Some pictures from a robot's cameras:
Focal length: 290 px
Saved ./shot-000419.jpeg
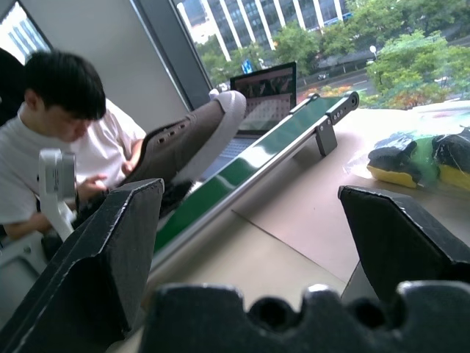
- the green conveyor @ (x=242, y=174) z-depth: 48.3 cm
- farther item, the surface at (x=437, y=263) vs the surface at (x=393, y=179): The surface at (x=393, y=179)
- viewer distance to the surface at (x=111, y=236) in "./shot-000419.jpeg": 6.2 cm
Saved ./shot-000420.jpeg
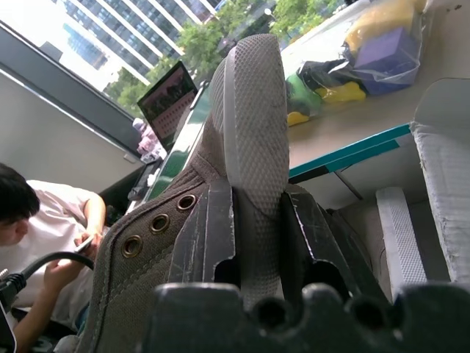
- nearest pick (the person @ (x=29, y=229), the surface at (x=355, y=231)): The surface at (x=355, y=231)
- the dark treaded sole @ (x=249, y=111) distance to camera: 8.5 cm
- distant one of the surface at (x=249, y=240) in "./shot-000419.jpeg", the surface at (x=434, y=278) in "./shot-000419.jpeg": The surface at (x=249, y=240) in "./shot-000419.jpeg"
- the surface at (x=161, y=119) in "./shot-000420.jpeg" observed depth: 94.9 cm
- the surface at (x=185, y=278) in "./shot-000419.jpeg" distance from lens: 43.4 cm
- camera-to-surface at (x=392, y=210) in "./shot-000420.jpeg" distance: 24.4 cm
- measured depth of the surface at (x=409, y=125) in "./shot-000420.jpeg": 19.2 cm
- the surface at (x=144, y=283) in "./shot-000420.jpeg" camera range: 9.9 cm
